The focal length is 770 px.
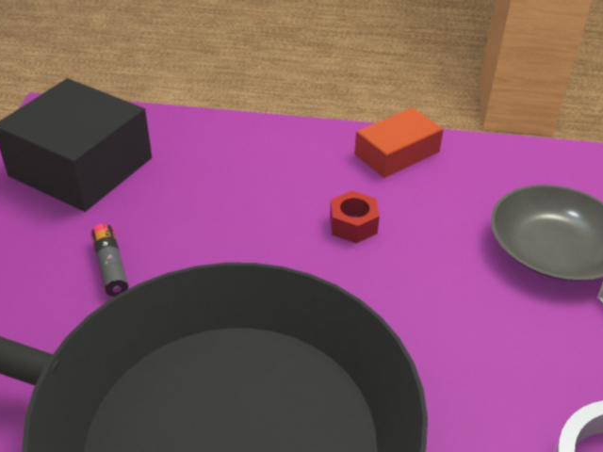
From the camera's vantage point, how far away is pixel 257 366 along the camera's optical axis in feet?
1.77

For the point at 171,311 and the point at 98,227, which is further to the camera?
the point at 98,227

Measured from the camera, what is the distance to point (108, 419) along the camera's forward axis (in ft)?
1.66

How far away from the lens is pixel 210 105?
205.9 cm

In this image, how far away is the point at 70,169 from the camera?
632mm

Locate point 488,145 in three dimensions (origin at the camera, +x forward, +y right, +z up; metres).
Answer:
(0.741, 0.180, 0.078)

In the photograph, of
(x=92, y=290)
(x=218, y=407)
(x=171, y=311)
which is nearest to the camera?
(x=218, y=407)

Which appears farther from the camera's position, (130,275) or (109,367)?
(130,275)

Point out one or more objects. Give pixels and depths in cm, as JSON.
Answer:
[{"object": "box", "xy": [74, 143], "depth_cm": 63.8}, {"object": "nut", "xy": [355, 208], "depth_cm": 65.7}, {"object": "bowl", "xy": [562, 233], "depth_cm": 64.6}, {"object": "block", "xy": [398, 142], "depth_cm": 69.4}]

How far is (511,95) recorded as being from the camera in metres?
1.92

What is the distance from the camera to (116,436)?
0.50 metres

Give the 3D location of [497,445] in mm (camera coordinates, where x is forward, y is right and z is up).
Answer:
(501, 127, -143)

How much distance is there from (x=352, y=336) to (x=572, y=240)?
0.23 meters

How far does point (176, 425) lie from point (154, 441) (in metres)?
0.02

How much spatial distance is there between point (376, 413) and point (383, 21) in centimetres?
207.4

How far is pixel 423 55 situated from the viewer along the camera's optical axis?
227.6 centimetres

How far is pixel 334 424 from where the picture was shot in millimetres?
507
